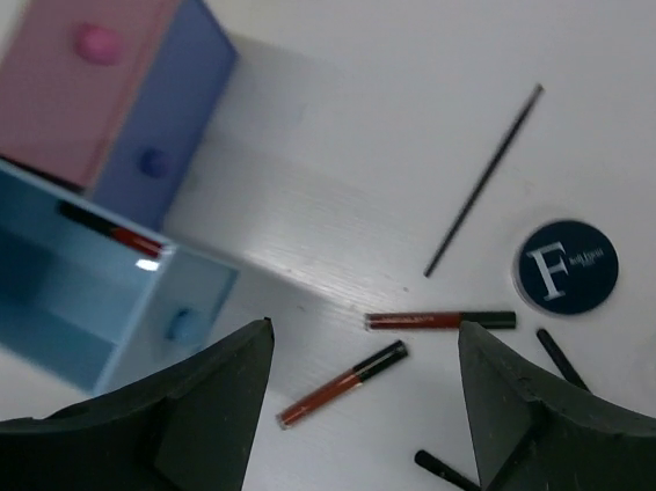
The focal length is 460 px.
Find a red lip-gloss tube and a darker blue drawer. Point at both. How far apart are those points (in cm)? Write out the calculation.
Red lip-gloss tube: at (423, 319), depth: about 31.9 cm
Darker blue drawer: at (153, 151), depth: about 31.6 cm
Offset across the image: about 22.2 cm
Depth offset = 31.9 - 31.6 = 0.3 cm
Straight-line distance = sqrt(offset across the image^2 + depth offset^2) = sqrt(22.2^2 + 0.3^2) = 22.2 cm
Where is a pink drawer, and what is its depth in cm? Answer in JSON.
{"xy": [78, 58], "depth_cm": 23.8}
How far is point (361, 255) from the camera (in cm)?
33.6
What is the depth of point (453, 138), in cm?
34.0
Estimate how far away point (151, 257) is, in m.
0.262
